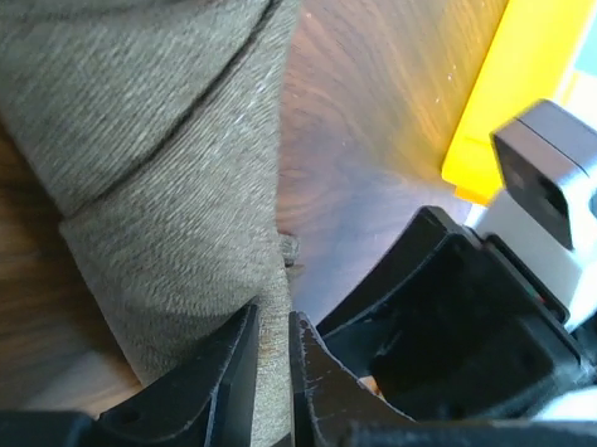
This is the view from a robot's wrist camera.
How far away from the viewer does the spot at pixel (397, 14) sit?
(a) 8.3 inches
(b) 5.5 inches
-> (a) 8.3 inches
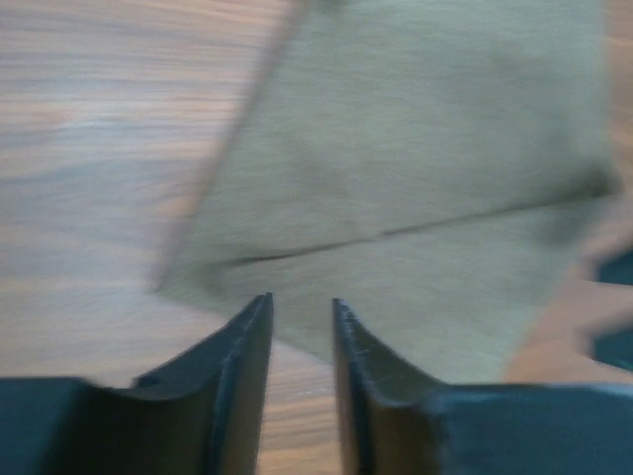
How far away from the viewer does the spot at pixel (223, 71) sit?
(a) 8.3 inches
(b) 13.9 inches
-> (a) 8.3 inches
